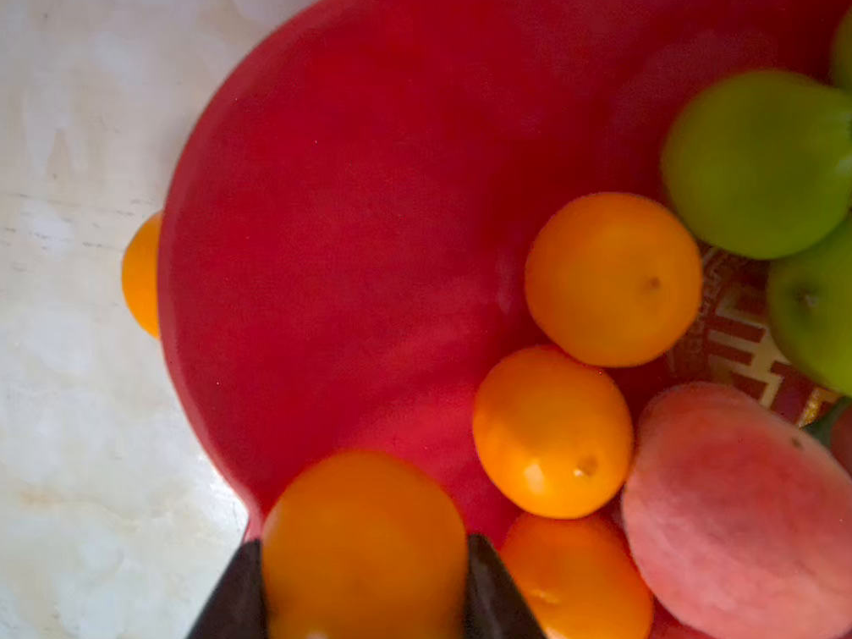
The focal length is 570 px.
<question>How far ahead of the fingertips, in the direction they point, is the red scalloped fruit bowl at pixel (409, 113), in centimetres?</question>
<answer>4.2cm</answer>
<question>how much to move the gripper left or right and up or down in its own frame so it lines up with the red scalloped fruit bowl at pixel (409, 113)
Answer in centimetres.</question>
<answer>right: 1.0cm and up: 6.0cm</answer>
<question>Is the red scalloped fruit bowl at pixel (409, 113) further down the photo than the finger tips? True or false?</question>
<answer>false</answer>
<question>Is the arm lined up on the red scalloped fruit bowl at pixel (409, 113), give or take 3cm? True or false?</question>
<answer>false</answer>
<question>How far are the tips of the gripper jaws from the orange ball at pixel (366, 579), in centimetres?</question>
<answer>1.7cm</answer>
